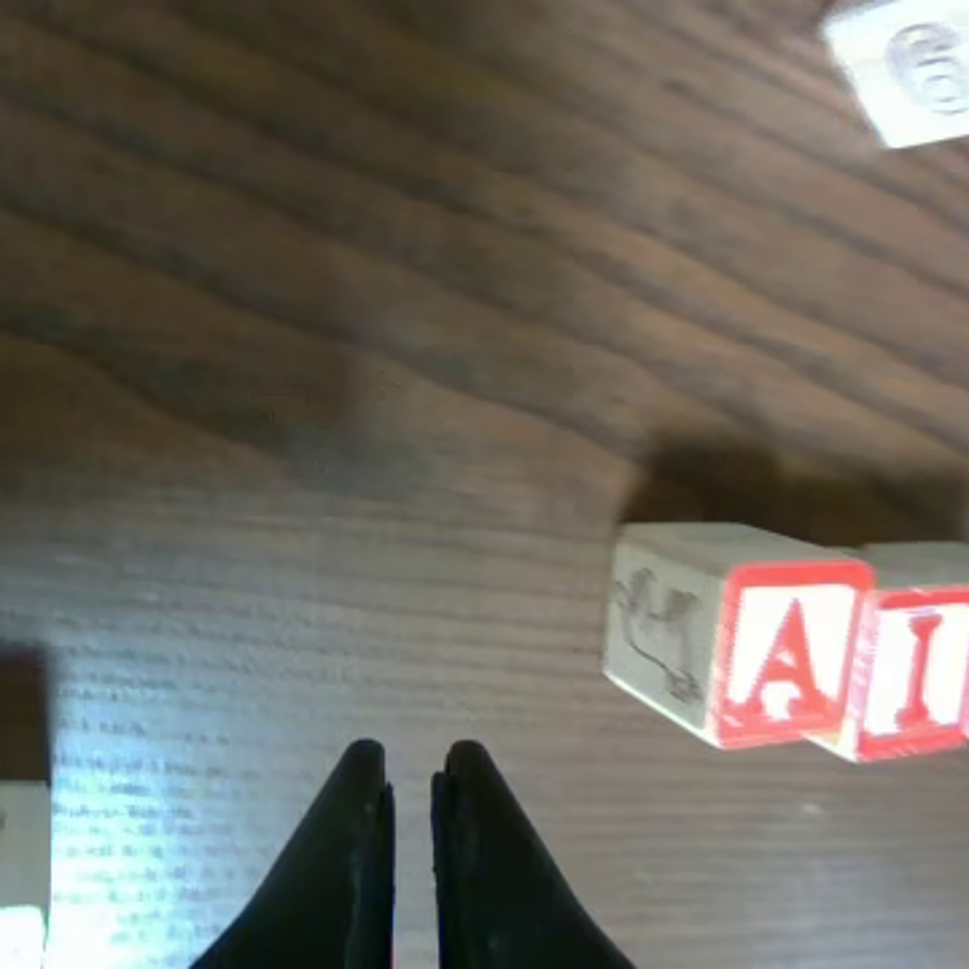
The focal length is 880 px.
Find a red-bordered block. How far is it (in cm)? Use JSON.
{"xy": [792, 601], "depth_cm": 13.5}
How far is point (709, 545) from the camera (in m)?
0.145
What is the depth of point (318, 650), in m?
0.140
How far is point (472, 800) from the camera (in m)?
0.080
